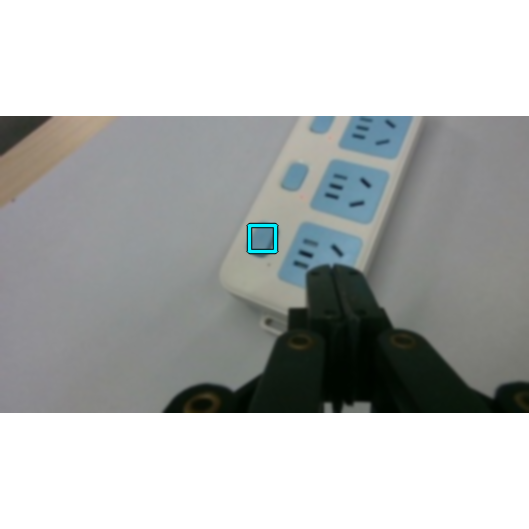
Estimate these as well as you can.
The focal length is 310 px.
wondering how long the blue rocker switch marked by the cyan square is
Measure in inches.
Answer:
0.7
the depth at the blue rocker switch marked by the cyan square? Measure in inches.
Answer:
6.5
